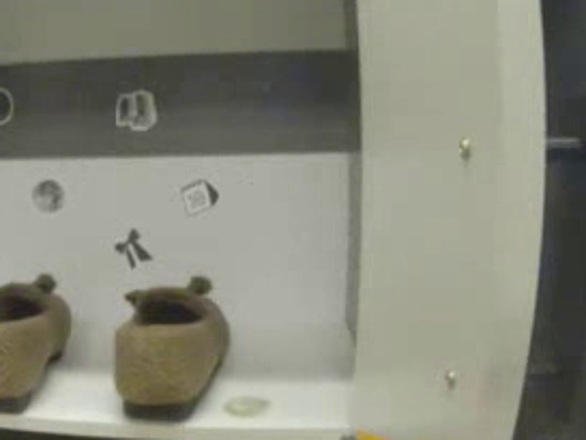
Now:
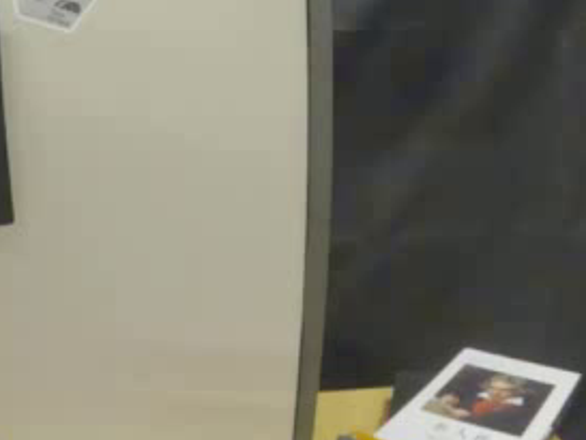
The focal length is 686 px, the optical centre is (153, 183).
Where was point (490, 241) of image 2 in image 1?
[574, 334]
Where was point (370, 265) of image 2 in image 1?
hidden
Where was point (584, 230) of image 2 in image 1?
out of view
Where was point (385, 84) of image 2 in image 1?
hidden
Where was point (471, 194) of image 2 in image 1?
[556, 287]
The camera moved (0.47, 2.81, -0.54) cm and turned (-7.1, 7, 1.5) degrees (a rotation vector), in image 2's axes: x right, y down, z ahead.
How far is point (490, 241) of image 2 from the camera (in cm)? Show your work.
Match in image 1: (574, 334)
Lens distortion: too large to triangulate
Estimated depth ≈ 102.7 cm
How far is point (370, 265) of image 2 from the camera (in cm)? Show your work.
Match in image 1: hidden, so can't triangulate
Estimated depth ≈ 105.7 cm
